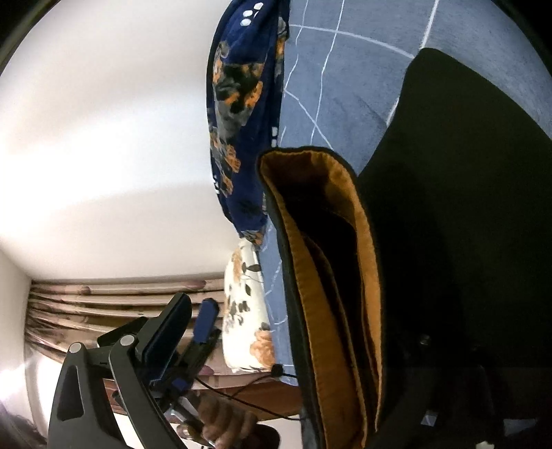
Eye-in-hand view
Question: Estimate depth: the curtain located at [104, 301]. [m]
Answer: about 1.022 metres

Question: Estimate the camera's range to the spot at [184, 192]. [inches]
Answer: about 29.2 inches

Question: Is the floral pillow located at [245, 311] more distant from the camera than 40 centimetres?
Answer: yes

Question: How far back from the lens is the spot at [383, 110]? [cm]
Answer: about 11.4 centimetres

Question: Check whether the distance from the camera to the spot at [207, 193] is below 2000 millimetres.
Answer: yes

